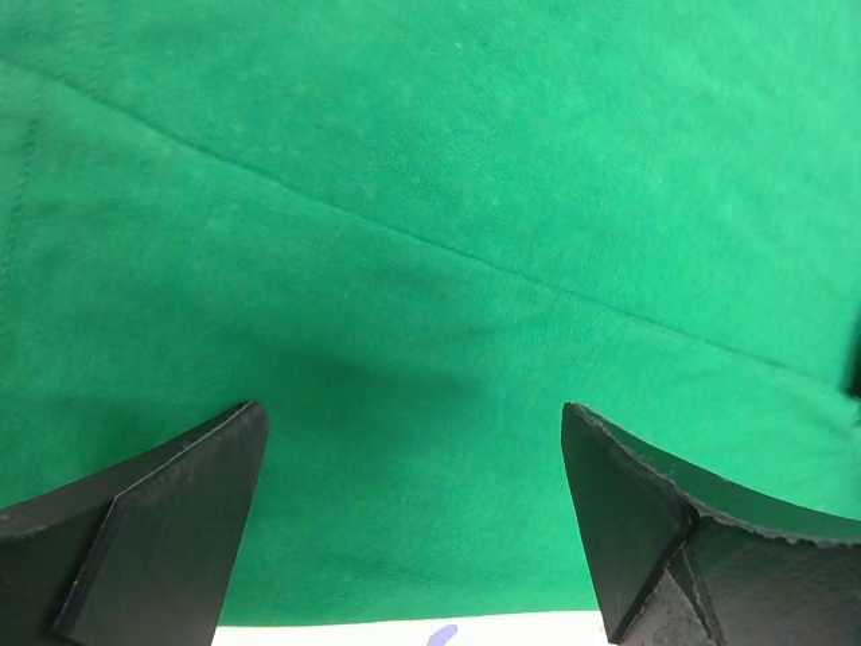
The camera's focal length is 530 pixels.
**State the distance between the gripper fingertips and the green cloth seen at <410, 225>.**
About 5.6 cm.

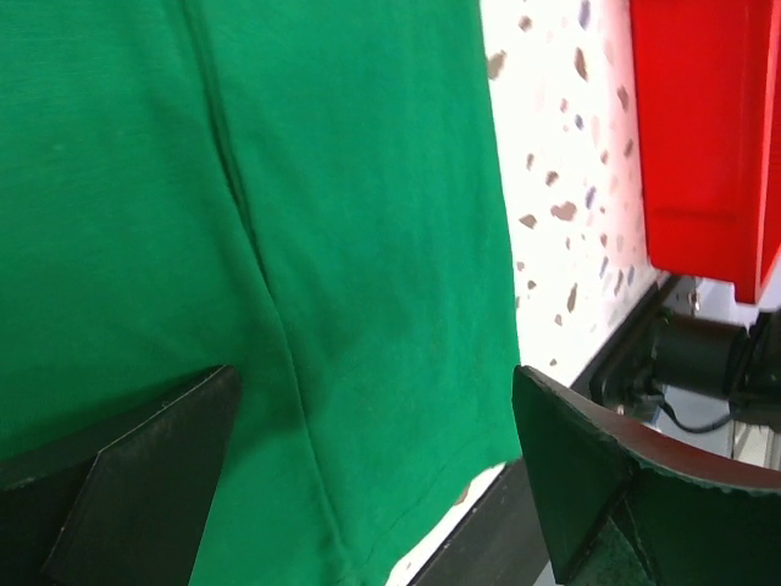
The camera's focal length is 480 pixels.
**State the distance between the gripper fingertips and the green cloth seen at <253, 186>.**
About 6.7 cm.

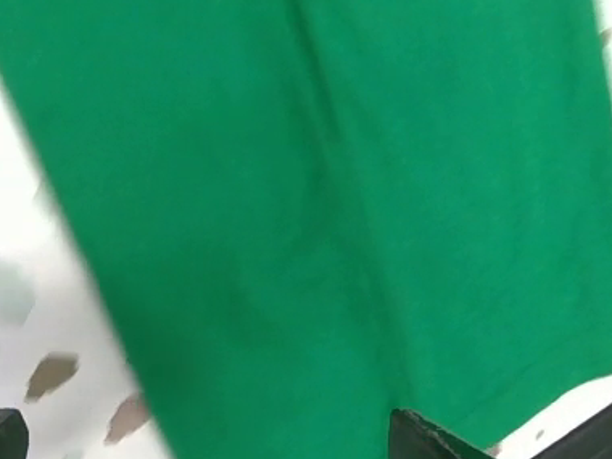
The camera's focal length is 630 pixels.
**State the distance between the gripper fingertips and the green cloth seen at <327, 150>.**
About 11.1 cm.

